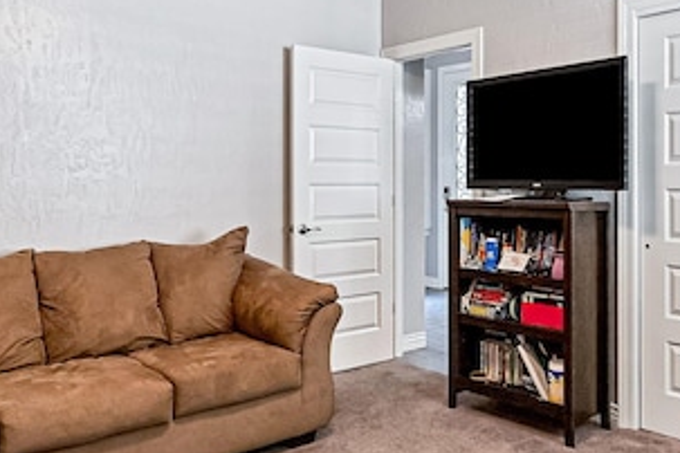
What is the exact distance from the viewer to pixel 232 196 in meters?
4.31

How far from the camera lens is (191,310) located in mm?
3548

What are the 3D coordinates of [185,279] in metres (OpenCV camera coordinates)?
(-0.74, 0.25, 3.61)

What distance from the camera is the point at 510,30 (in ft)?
12.9

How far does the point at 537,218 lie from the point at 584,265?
350 millimetres

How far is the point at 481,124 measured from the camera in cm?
380

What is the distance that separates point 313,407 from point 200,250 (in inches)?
40.0

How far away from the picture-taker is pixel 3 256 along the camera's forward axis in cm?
352

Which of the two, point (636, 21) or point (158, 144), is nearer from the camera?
point (636, 21)

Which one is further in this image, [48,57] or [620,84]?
[48,57]

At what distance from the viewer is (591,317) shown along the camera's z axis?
3361mm

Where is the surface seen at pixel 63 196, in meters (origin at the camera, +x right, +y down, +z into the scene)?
(-1.37, -0.16, 3.77)

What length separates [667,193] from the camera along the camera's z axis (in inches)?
127

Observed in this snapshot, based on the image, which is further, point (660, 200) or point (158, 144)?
point (158, 144)

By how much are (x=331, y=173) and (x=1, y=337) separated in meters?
2.08

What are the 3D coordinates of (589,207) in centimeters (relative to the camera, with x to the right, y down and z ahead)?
(120, -9, 328)

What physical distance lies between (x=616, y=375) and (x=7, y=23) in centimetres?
344

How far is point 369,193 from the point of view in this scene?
4697 mm

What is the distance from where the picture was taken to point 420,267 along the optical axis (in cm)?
516

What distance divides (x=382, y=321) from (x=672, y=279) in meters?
2.09

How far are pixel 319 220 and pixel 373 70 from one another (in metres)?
1.07
